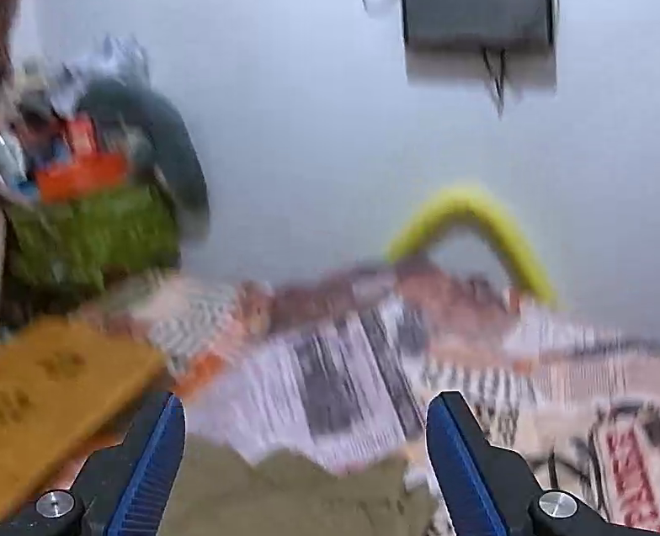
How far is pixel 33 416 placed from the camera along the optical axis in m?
0.686

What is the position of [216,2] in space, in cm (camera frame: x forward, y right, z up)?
(147.4, -35.1, 85.1)

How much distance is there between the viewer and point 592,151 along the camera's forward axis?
125.2cm

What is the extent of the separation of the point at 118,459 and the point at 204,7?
1.700m

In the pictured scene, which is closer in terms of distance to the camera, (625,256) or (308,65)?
(625,256)

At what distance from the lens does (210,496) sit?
457 mm

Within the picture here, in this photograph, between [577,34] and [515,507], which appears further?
[577,34]

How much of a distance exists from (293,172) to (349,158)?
0.197 meters

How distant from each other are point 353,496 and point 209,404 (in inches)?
12.20

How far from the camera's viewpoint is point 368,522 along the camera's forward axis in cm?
41.5

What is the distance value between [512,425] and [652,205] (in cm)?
101.7

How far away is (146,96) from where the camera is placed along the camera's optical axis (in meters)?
1.503

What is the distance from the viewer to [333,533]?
0.404 meters

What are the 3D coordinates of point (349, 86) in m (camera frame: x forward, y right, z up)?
(1.441, 0.061, 0.526)

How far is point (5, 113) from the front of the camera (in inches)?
63.01

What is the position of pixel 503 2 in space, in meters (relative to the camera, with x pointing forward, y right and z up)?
(1.123, 0.439, 0.660)

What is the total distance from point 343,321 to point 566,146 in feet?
2.970

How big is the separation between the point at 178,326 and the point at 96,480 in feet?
3.172

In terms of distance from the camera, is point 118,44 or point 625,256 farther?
point 118,44

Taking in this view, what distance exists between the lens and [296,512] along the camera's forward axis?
429 millimetres

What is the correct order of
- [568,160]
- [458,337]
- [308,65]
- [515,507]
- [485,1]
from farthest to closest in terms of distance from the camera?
[308,65], [568,160], [485,1], [458,337], [515,507]

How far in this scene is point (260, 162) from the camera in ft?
5.397

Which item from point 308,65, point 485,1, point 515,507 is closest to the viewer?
point 515,507
